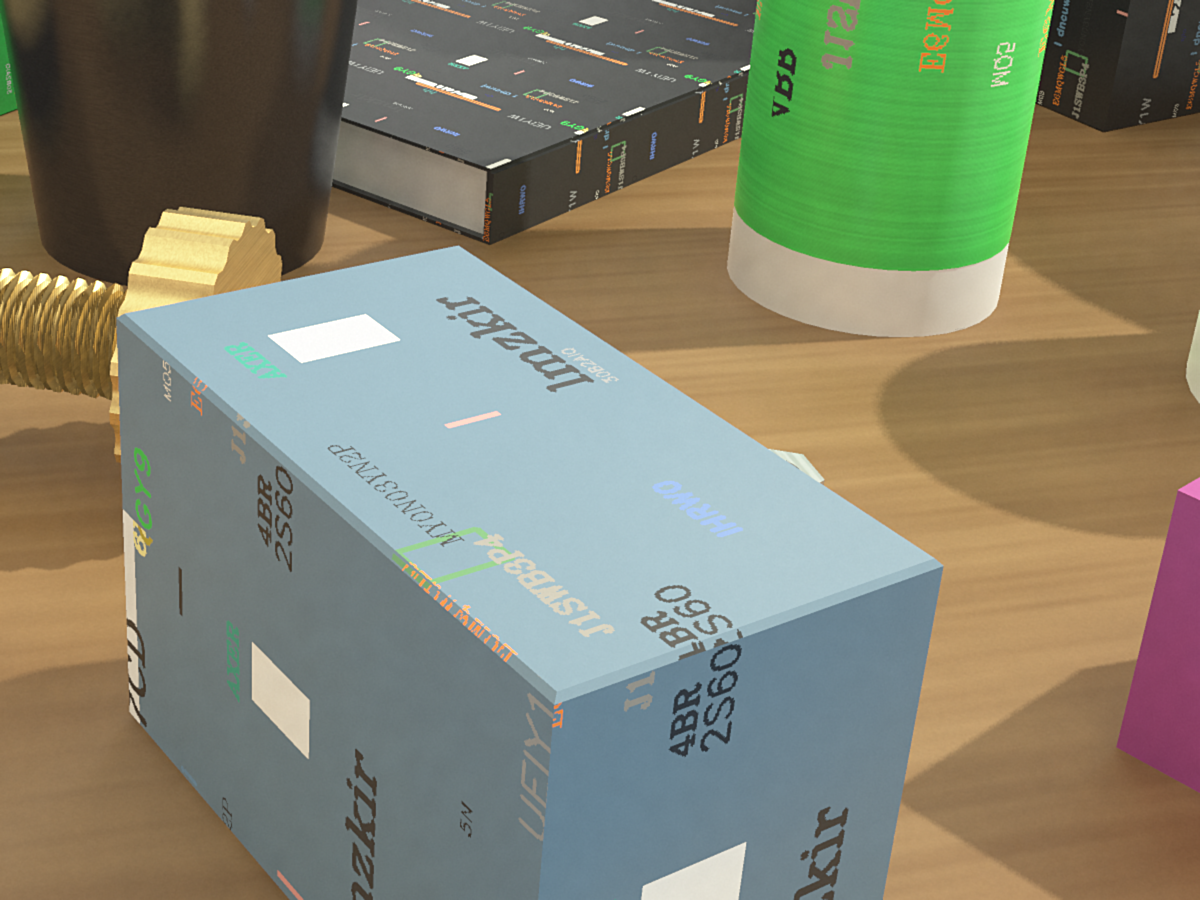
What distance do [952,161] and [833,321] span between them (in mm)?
42

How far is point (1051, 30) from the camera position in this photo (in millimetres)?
569

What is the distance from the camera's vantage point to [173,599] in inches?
10.90

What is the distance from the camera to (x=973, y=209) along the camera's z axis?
428 mm

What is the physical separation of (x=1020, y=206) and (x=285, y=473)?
1.014ft

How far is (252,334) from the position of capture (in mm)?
268

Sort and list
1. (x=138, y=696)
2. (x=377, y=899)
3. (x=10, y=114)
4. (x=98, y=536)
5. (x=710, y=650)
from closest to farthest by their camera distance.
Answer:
(x=710, y=650), (x=377, y=899), (x=138, y=696), (x=98, y=536), (x=10, y=114)

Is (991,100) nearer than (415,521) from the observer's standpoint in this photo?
No

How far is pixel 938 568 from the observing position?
0.232 meters

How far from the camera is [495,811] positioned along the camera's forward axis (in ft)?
0.714

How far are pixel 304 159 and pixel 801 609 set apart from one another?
23.6 centimetres

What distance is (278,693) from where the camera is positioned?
0.256 m

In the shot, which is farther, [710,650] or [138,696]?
[138,696]

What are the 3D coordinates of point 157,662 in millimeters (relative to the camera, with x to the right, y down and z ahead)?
(-61, 29, 287)

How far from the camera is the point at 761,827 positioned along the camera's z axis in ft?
0.763

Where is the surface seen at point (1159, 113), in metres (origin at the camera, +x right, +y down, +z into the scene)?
(0.153, -0.092, 0.573)

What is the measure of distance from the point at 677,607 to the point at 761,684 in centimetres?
1.3
